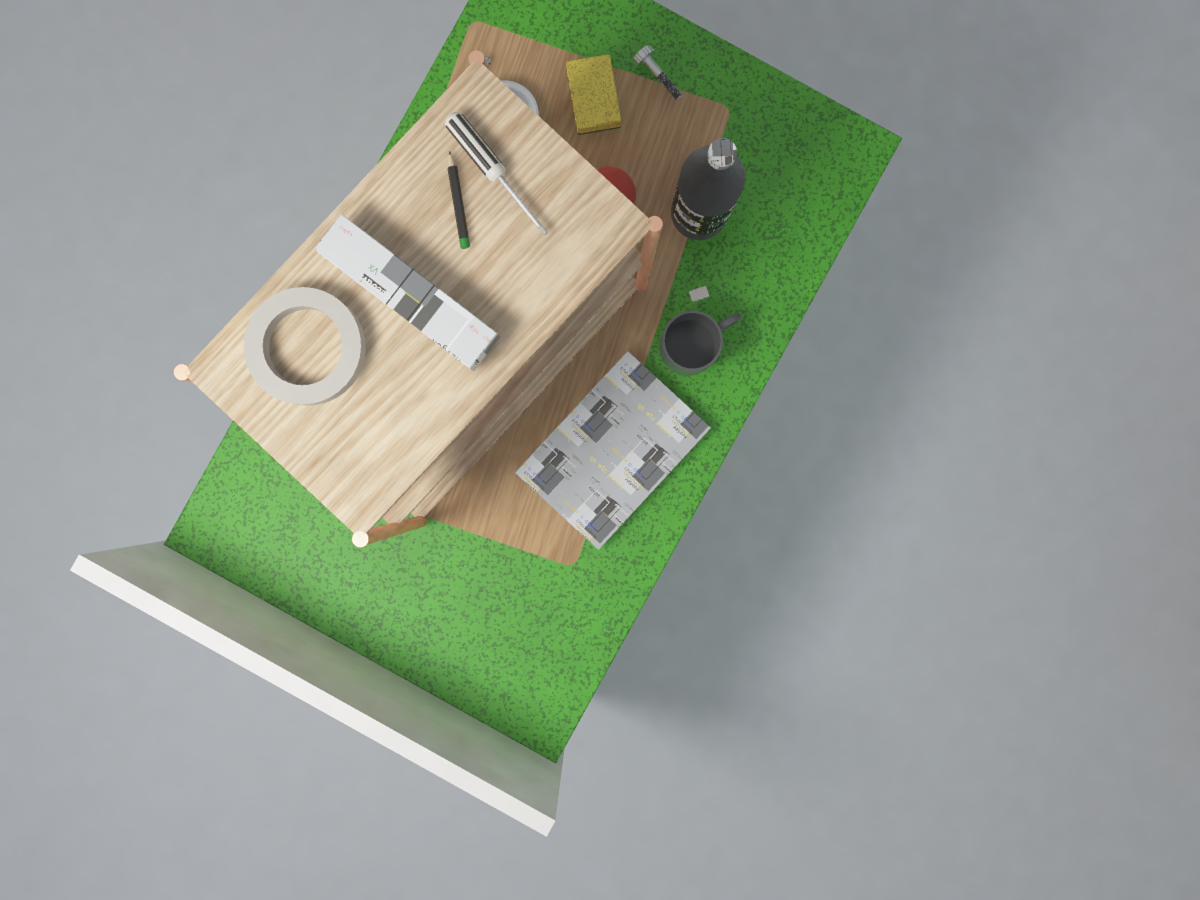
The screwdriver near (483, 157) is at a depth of 1.2m.
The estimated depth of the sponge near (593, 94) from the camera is 1.6m.
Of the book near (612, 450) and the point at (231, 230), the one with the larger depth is the point at (231, 230).
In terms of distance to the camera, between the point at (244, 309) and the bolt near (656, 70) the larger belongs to the bolt near (656, 70).
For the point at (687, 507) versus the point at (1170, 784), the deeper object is the point at (1170, 784).
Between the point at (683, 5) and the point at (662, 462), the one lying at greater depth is the point at (683, 5).
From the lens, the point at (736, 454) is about 2.3m away.
